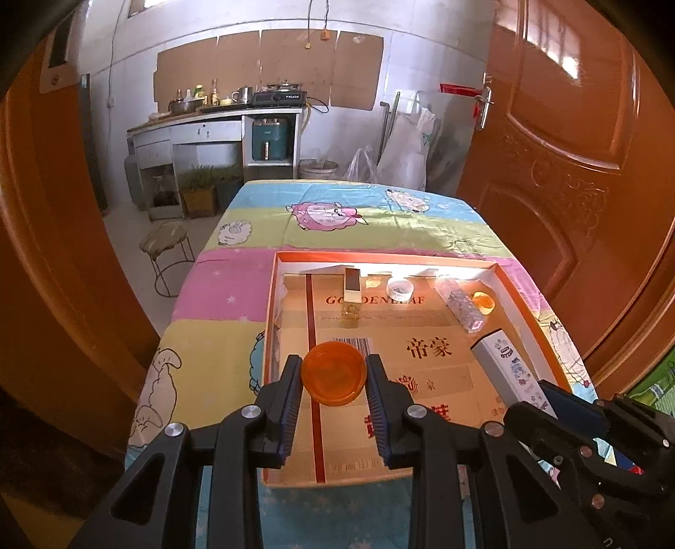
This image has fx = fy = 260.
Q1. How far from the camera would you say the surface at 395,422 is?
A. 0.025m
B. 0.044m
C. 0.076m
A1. C

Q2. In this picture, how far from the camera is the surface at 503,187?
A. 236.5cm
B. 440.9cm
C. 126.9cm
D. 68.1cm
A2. D

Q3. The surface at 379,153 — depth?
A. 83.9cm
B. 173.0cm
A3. B

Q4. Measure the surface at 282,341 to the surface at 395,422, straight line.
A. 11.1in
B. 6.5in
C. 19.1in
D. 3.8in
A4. B

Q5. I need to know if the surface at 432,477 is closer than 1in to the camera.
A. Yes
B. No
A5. B

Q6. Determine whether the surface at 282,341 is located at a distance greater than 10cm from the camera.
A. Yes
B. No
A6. A

